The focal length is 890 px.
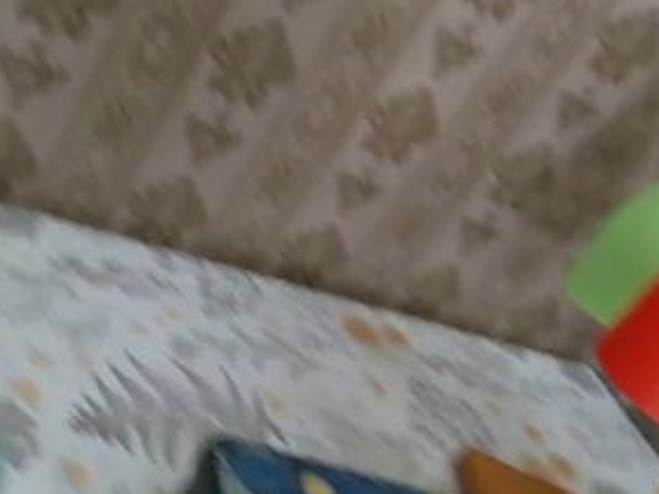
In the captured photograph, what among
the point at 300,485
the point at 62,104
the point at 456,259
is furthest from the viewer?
the point at 456,259

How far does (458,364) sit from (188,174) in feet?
1.021

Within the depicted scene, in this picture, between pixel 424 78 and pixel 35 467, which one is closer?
pixel 35 467

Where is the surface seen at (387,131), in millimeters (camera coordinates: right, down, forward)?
(44, -91, 712)

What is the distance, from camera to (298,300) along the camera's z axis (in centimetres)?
74.0

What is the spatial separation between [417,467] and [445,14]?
328 millimetres

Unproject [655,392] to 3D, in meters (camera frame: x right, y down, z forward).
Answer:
(0.172, 0.078, 0.494)

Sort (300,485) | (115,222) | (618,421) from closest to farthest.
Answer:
(300,485), (115,222), (618,421)

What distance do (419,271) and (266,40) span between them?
28.9cm

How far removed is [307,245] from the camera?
75.7 cm

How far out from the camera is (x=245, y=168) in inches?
26.95

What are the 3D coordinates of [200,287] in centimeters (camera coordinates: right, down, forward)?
(-9.9, 3.0, 67.2)

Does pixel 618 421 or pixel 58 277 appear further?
pixel 618 421

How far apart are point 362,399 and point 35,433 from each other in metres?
0.281

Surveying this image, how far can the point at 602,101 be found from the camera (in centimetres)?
77.3

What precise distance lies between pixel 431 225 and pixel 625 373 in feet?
1.022

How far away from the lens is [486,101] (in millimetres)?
729

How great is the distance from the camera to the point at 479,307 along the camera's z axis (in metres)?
0.885

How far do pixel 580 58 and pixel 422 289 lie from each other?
246 mm

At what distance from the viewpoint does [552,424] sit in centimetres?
82.6

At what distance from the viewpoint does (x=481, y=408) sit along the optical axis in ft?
2.533

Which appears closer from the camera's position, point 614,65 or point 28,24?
point 28,24

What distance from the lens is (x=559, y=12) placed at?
0.698 metres
